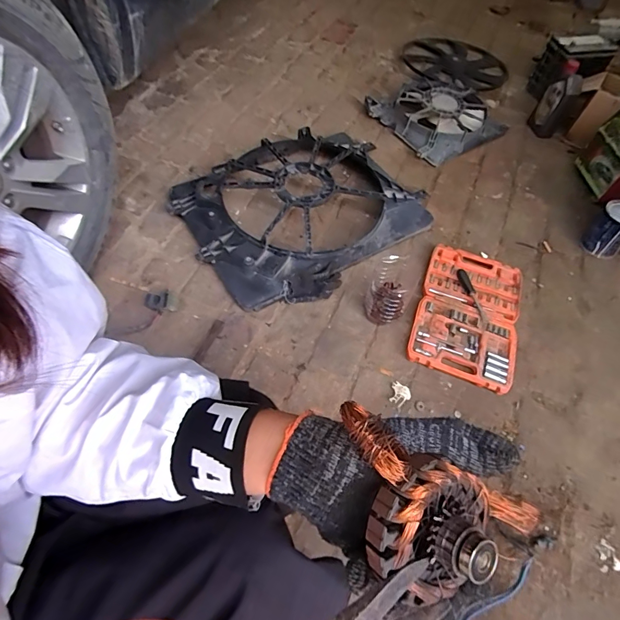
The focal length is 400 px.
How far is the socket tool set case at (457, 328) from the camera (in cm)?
102.3
